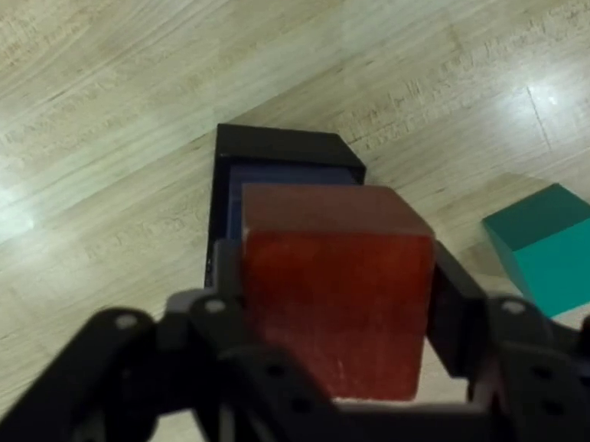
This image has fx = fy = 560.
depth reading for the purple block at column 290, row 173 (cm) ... 23.9
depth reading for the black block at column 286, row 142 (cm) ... 27.6
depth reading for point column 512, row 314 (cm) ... 12.7
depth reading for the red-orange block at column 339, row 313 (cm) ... 15.1
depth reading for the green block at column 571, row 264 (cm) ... 29.6
